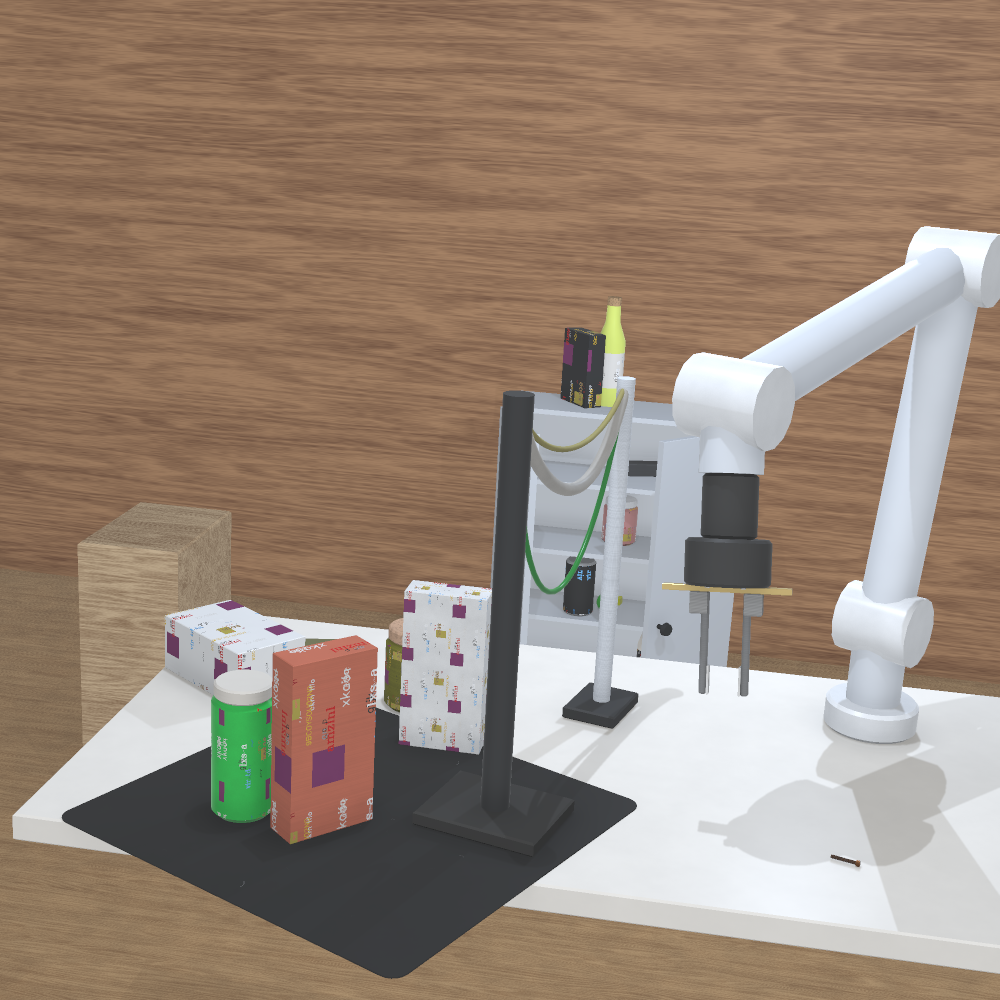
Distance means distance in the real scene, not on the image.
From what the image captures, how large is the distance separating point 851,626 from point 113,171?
2806 mm

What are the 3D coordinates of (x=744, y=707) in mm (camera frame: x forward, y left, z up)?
(1758, -294, -250)

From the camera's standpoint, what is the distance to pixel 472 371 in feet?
12.56

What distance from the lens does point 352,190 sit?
376.2 centimetres

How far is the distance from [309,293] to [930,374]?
8.106 feet

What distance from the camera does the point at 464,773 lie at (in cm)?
151.4

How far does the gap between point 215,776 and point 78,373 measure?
283.8cm

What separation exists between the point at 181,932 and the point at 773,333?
2.05 meters

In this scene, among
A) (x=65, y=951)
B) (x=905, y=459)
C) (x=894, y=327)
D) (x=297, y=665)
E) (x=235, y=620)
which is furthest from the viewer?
(x=65, y=951)

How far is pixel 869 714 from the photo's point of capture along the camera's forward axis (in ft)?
5.48

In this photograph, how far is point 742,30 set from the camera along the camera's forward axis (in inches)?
137.43

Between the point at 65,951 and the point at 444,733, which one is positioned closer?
the point at 444,733

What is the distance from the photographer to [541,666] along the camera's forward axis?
1.85 m

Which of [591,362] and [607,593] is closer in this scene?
[607,593]

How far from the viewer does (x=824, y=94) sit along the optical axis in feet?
11.47

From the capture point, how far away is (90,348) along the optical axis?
4.01m

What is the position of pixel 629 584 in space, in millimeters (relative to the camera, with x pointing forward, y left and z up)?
(3316, -294, -192)

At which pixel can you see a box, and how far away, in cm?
[444,666], 157.1 cm
